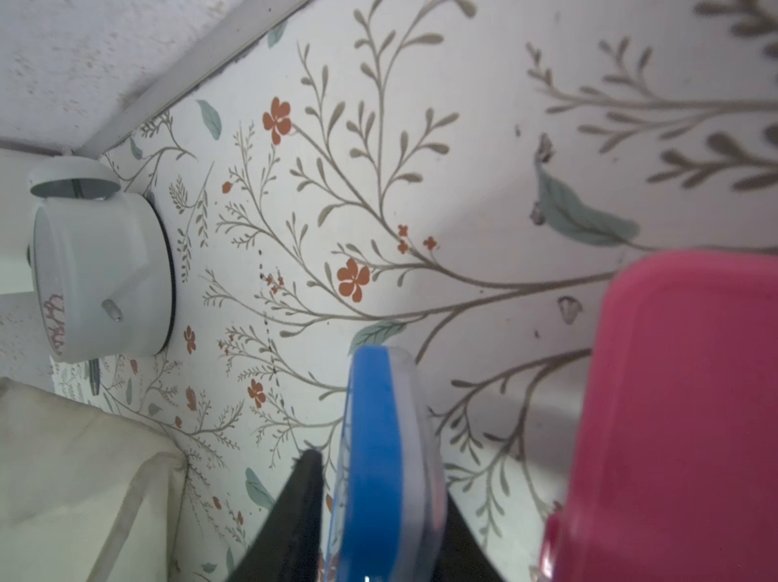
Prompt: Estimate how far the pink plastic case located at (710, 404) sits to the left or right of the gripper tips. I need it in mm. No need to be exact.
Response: 68 mm to the right

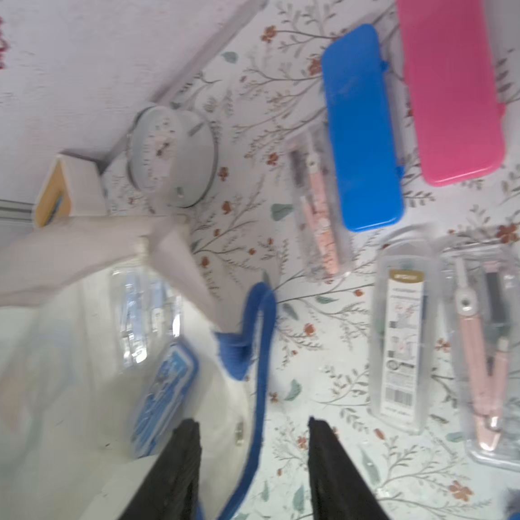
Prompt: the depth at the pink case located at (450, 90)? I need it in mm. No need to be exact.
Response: 222 mm

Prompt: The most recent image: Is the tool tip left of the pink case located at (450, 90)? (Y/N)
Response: Y

